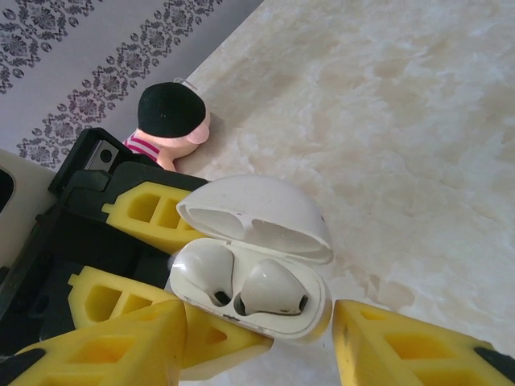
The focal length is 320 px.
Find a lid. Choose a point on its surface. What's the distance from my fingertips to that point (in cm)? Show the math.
Where the fingertips would meet: pixel (259, 315), depth ≈ 9.3 cm
Lid: pixel (257, 213), depth ≈ 8.1 cm
Ahead = object depth - fingertip depth = 8.1 - 9.3 = -1.2 cm
Right of the fingertips ≈ -0.1 cm
Down from the fingertips ≈ -3.1 cm
Total distance = sqrt(ahead^2 + right^2 + down^2) = sqrt((-1.2)^2 + (-0.1)^2 + (-3.1)^2) = 3.3 cm
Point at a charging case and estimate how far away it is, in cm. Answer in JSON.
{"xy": [278, 323], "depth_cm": 8.0}
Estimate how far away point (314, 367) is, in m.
0.264
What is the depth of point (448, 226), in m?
0.272
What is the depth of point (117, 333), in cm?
7.1
